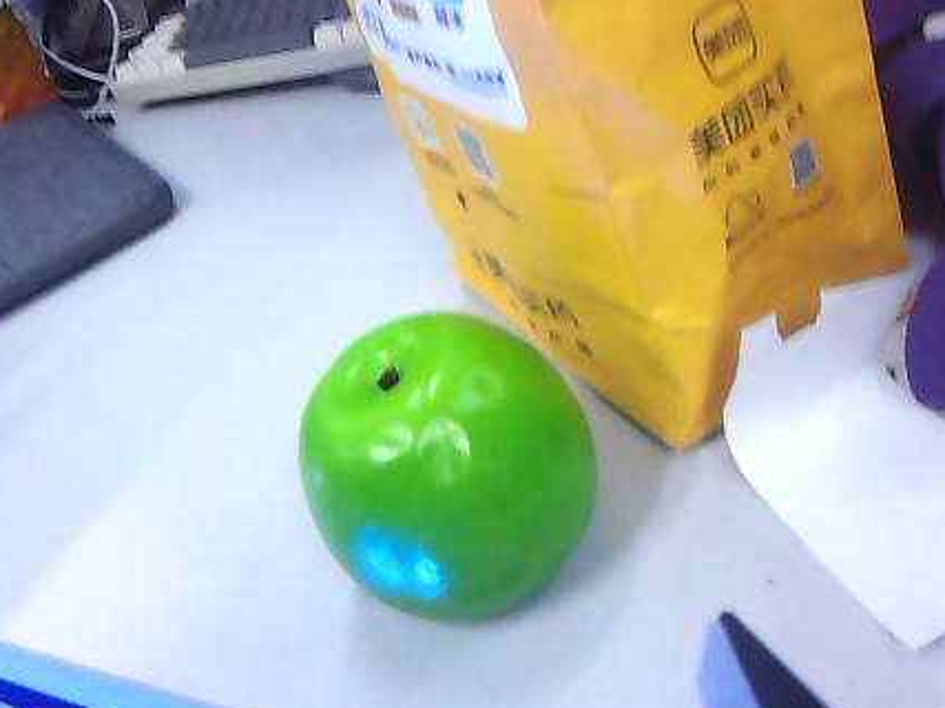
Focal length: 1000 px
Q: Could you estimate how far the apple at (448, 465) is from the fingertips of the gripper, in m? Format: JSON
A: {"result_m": 0.160}
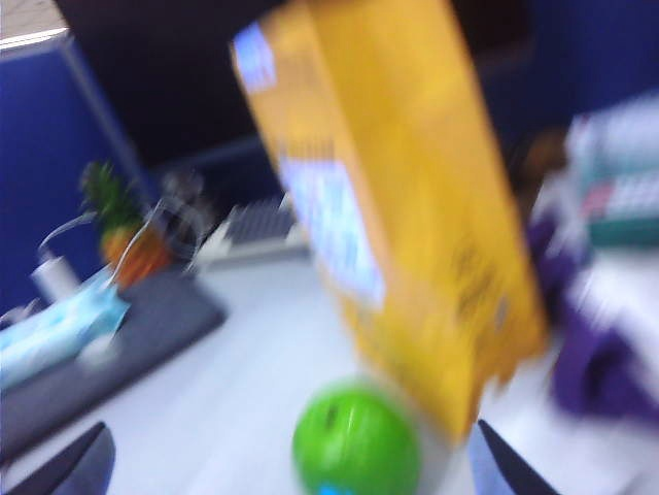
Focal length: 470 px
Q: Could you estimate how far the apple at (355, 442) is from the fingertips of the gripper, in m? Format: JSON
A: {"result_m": 0.199}
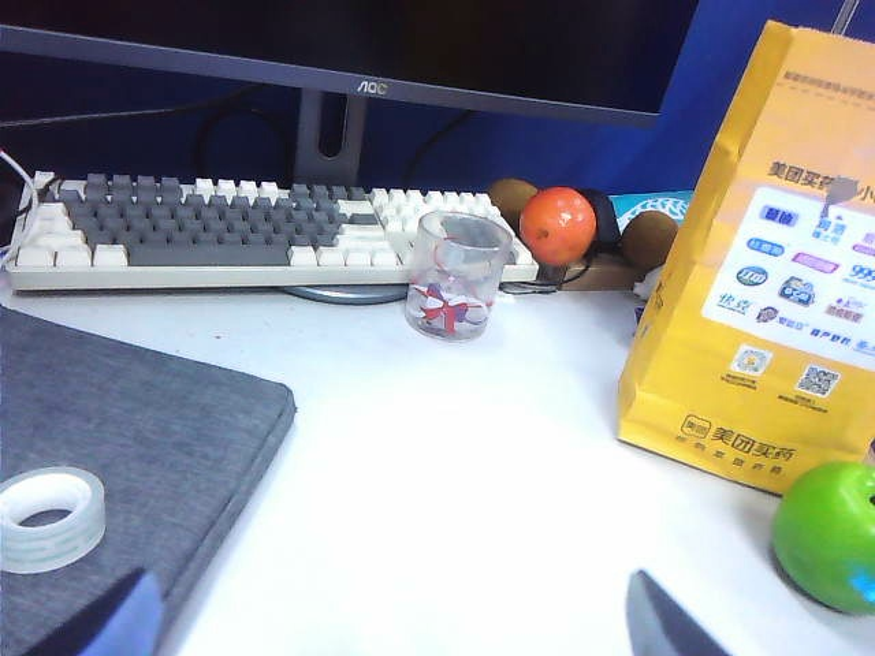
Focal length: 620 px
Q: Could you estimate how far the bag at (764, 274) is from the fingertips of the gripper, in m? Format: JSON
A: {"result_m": 0.342}
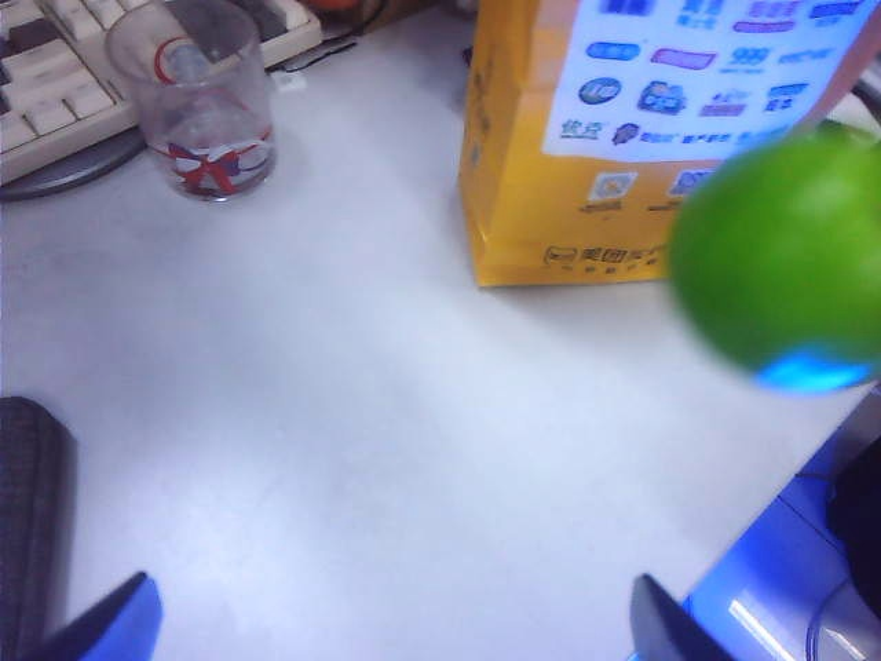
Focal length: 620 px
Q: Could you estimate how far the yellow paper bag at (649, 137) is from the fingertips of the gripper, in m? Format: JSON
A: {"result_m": 0.235}
